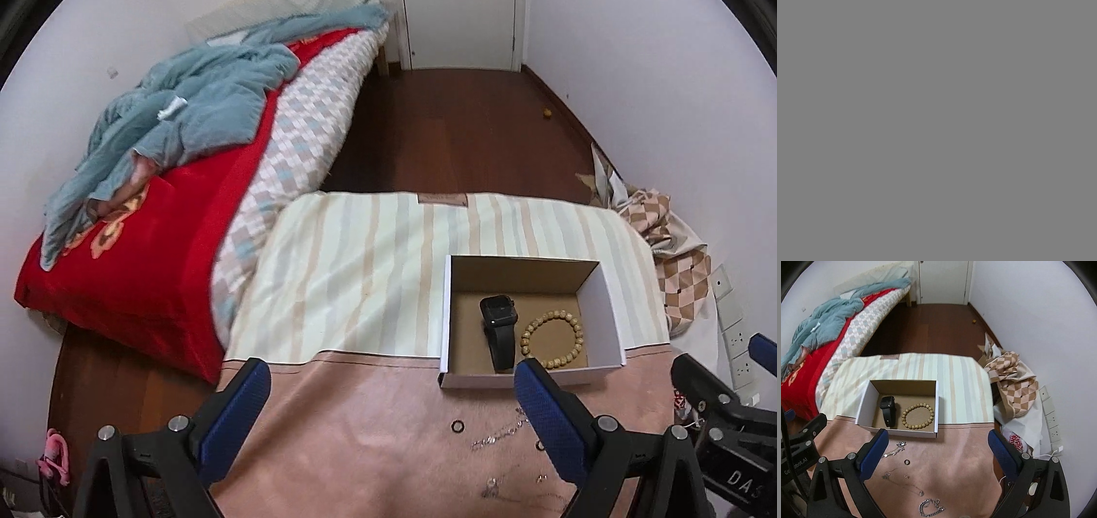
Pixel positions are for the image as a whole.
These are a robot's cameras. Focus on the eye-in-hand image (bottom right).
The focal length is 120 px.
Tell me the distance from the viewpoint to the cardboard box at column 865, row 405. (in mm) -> approximately 259 mm
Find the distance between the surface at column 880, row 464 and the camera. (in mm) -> approximately 240 mm
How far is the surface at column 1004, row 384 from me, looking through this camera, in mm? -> approximately 688 mm
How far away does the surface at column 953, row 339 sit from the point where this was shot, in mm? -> approximately 1171 mm
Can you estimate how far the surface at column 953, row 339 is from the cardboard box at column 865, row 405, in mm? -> approximately 1142 mm
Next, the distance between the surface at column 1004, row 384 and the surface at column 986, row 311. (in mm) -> approximately 1165 mm
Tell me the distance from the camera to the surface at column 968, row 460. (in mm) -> approximately 253 mm
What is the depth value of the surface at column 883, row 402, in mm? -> approximately 270 mm
